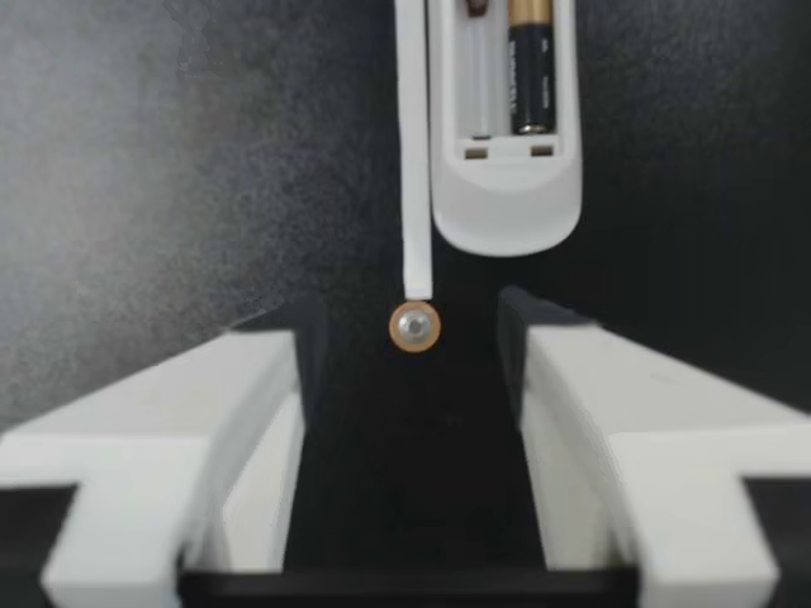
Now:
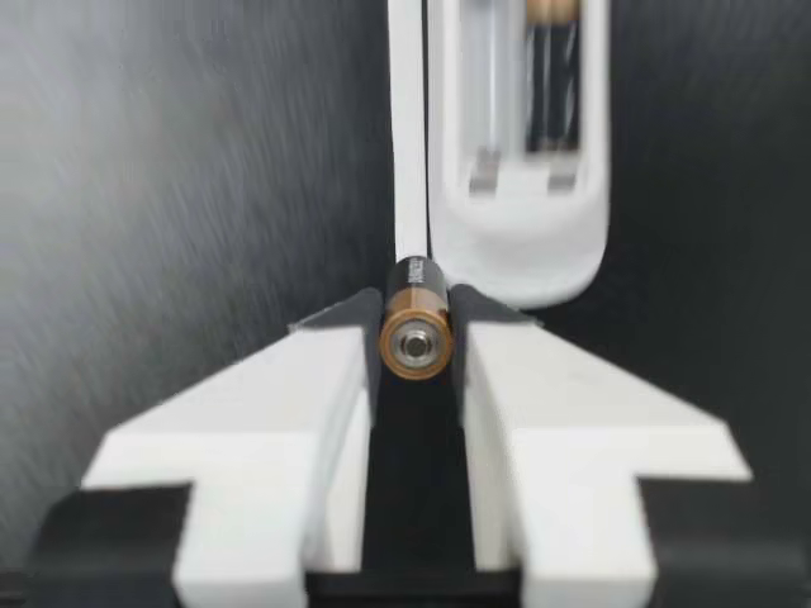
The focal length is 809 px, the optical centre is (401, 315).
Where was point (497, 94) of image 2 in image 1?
[487, 83]
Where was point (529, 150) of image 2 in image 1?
[513, 127]
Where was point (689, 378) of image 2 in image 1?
[657, 322]
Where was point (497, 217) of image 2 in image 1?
[490, 180]
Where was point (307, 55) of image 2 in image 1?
[334, 61]
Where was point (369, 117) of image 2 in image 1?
[385, 110]
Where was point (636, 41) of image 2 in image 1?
[599, 46]
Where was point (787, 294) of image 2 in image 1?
[734, 250]
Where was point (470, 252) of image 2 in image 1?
[469, 213]
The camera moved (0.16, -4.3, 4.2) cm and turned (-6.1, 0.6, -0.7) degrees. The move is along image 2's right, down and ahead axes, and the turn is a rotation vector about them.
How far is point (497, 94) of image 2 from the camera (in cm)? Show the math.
Same point in image 1: (487, 83)
Lens distortion: small
Corrected for the turn = (487, 83) rotated by (6.1, -0.6, 0.7) degrees = (485, -12)
Parallax in y = -12 - 94 = -106 px
Pixels from centre = -12 - 315 = -327 px
Depth = (focal length · move down - pixels from centre · move ahead) / parallax = (809 · (-4.3) - (-327) · 4.2) / (-106) = (-3478.7 - (-1373.4)) / (-106) = -2105.3 / (-106) = 19.9 cm
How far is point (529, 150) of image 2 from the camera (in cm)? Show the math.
Same point in image 1: (513, 127)
Lens distortion: small
Corrected for the turn = (513, 127) rotated by (6.1, -0.6, 0.7) degrees = (511, 35)
Parallax in y = 35 - 150 = -115 px
Pixels from centre = 35 - 315 = -280 px
Depth = (focal length · move down - pixels from centre · move ahead) / parallax = (809 · (-4.3) - (-280) · 4.2) / (-115) = (-3478.7 - (-1176)) / (-115) = -2302.7 / (-115) = 20.0 cm
